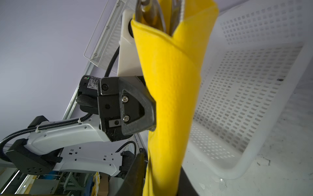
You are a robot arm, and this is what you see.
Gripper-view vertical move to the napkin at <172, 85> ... up
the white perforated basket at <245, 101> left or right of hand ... right
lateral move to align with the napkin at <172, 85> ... right by 1 centimeter
